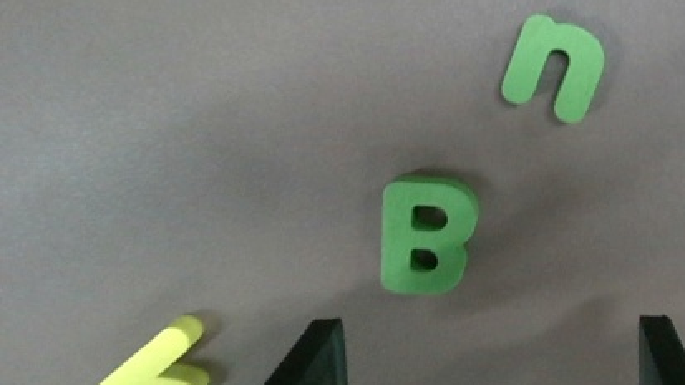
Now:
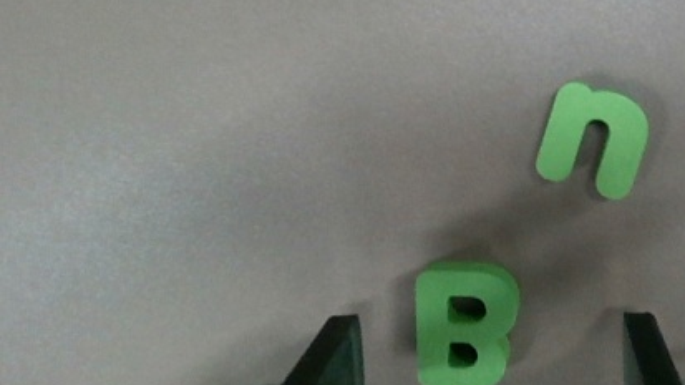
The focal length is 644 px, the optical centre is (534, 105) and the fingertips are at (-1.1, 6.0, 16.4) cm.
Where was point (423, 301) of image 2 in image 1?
[389, 210]
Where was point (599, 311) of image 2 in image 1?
[550, 226]
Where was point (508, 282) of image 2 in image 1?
[469, 195]
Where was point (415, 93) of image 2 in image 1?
[392, 18]
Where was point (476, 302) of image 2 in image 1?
[438, 211]
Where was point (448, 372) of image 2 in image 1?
[409, 276]
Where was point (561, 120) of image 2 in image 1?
[526, 48]
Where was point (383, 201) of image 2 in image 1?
[356, 118]
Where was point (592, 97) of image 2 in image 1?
[556, 28]
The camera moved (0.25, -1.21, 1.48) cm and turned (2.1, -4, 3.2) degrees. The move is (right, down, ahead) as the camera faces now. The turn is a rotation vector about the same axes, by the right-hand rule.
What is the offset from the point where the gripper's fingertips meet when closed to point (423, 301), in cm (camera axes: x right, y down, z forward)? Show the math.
Match in image 1: (389, 210)
Lens distortion: small
Corrected for the turn = (389, 210) rotated by (-2.1, 4, -3.2) degrees = (441, 240)
Parallax in y = 240 − 301 = -61 px
Pixels from centre = 240 − 105 = 135 px
Depth = (focal length × move down − pixels from centre × move ahead) ÷ parallax = (644 × (-1.21) − 135 × 1.48) ÷ (-61) = (-779.24 − 199.8) ÷ (-61) = -979.04 ÷ (-61) = 16.0 cm
Right of the camera = (x − centre x) × depth ÷ focal length = (423 − 534) × 16.0 ÷ 644 = -2.8 cm
Down from the camera = (y − centre y) × depth ÷ focal length = (301 − 105) × 16.0 ÷ 644 = 4.9 cm
Offset = (right, down, depth) − fingertips = (-2.8, 4.9, 16.0) − (-1.1, 6.0, 16.4) = (-1.7, -1.1, -0.4) cm
Would closing now pinch that exact spot? maybe
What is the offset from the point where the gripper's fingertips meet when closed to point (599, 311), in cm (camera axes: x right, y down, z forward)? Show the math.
Match in image 1: (550, 226)
Lens distortion: small
Corrected for the turn = (550, 226) rotated by (-2.1, 4, -3.2) degrees = (603, 249)
Parallax in y = 249 − 311 = -62 px
Pixels from centre = 249 − 105 = 144 px
Depth = (focal length × move down − pixels from centre × move ahead) ÷ parallax = (644 × (-1.21) − 144 × 1.48) ÷ (-62) = (-779.24 − 213.12) ÷ (-62) = -992.36 ÷ (-62) = 16.0 cm
Right of the camera = (x − centre x) × depth ÷ focal length = (599 − 534) × 16.0 ÷ 644 = 1.6 cm
Down from the camera = (y − centre y) × depth ÷ focal length = (311 − 105) × 16.0 ÷ 644 = 5.1 cm
Offset = (right, down, depth) − fingertips = (1.6, 5.1, 16.0) − (-1.1, 6.0, 16.4) = (2.7, -0.9, -0.4) cm
Would closing now pinch that exact spot? maybe
